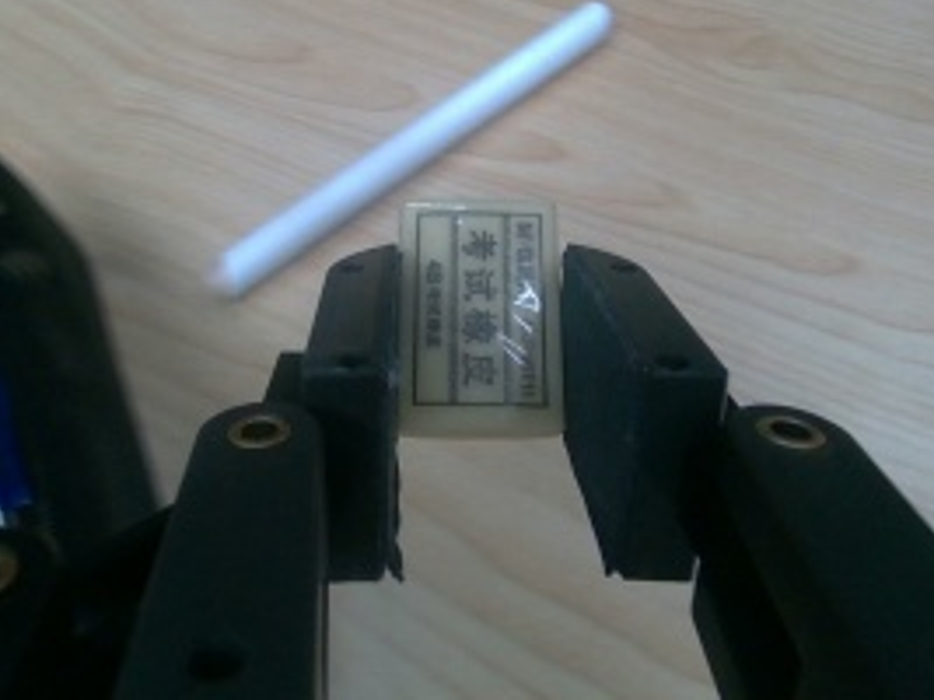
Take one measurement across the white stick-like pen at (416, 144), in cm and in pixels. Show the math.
Actual size ~ 14.3 cm
Edge pixels: (214, 286), (607, 11)
Size in pixels = sqrt((607 - 214)**2 + (286 - 11)**2) = 480 px
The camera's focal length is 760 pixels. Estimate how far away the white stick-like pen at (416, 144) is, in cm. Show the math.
Distance = focal length * actual size / size in pixels = 760 * 14.3 / 480 = 22.6 cm
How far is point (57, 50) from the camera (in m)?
0.267
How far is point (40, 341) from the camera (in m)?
0.157
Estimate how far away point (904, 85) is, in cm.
22.3
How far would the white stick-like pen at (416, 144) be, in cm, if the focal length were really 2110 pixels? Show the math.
Distance = focal length * actual size / size in pixels = 2110 * 14.3 / 480 = 62.9 cm
